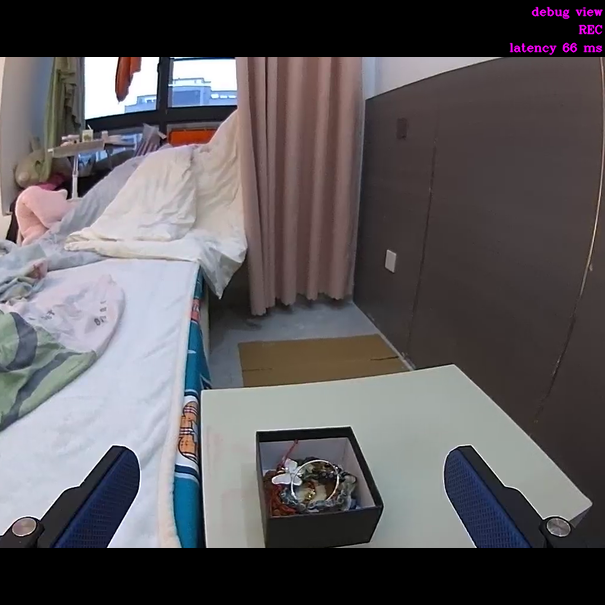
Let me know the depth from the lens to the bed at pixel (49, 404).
0.441 meters.
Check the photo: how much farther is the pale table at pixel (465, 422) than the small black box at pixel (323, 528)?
0.197 meters.
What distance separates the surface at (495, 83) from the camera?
0.855 meters.
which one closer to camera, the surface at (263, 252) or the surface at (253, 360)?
The surface at (253, 360).
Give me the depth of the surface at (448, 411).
0.496 meters.
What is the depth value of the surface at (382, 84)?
1.676 meters.
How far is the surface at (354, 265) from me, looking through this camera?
2.094 meters.
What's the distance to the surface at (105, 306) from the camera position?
0.785 meters.
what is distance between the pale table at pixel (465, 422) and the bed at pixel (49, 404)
0.622 meters.
